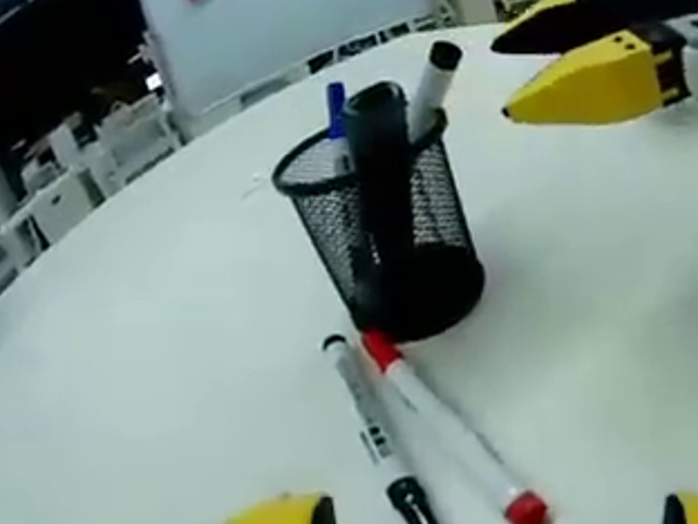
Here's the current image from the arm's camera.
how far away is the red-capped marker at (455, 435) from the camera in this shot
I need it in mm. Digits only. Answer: 172
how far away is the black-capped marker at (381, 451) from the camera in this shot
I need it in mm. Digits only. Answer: 180
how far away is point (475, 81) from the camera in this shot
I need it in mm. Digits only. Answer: 588
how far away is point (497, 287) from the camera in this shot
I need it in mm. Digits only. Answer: 247
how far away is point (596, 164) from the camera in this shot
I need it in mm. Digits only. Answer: 307
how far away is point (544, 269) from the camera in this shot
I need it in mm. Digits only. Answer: 242
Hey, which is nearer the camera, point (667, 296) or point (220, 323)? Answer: point (667, 296)
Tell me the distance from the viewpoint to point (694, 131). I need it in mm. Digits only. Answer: 292
